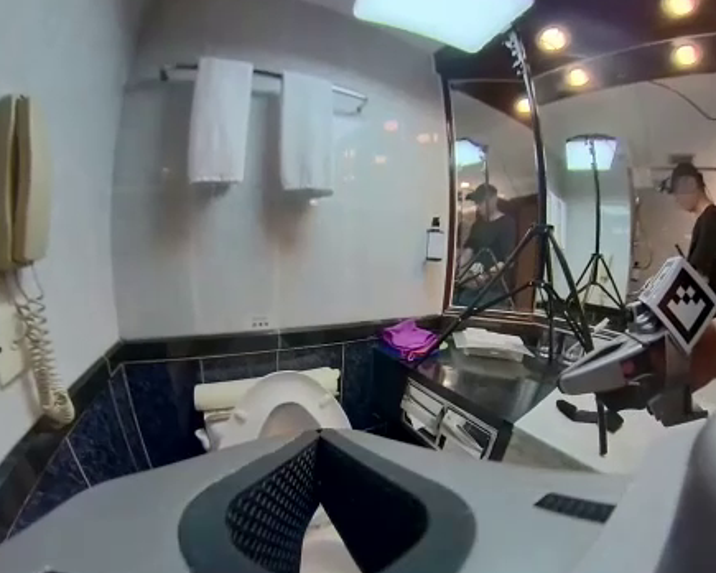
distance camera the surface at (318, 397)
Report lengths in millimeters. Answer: Roughly 581 mm.
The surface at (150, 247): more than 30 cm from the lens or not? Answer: Yep.
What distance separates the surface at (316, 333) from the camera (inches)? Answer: Roughly 30.5 in.
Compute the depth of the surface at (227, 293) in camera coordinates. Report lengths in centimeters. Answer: Roughly 62.3 cm.
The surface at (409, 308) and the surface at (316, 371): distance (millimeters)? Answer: Roughly 433 mm.
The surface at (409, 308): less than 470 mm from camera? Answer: Nope.
